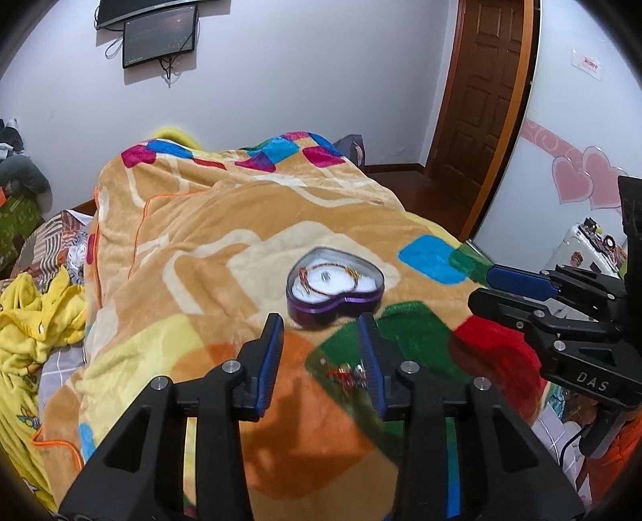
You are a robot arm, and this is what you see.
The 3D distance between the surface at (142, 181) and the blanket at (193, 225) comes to 28.0 cm.
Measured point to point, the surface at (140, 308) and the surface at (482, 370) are 37.9 cm apart.
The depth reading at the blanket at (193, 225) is 33.0 cm.
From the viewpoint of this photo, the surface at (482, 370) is 19.3 cm away.
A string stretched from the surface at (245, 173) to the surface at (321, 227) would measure 39.3 cm.
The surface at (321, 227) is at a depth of 35.7 cm.
